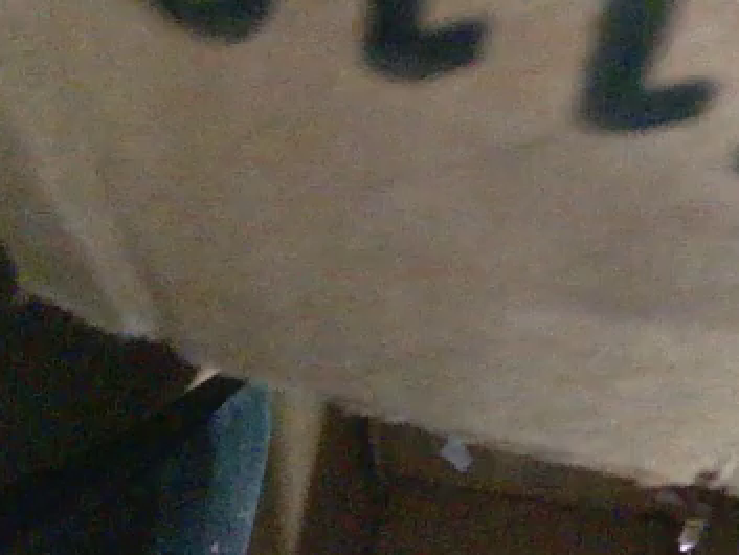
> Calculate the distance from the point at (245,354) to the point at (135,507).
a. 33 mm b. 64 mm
a
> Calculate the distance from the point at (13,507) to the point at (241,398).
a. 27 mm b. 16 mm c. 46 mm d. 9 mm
c
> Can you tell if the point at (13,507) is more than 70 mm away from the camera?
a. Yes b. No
a
